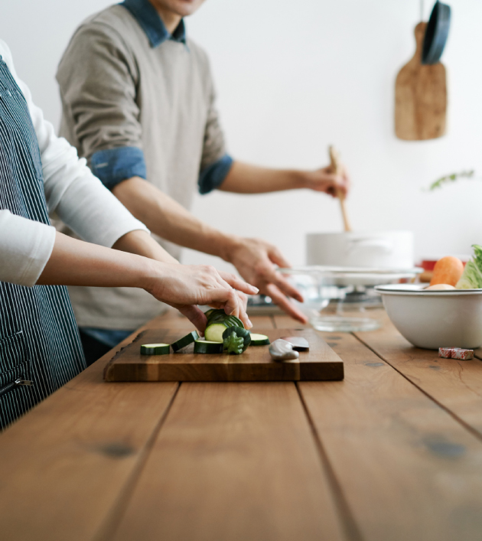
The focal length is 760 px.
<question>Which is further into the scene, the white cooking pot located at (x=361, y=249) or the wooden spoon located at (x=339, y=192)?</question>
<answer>The wooden spoon.</answer>
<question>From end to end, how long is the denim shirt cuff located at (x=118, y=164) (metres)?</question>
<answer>0.11 m.</answer>
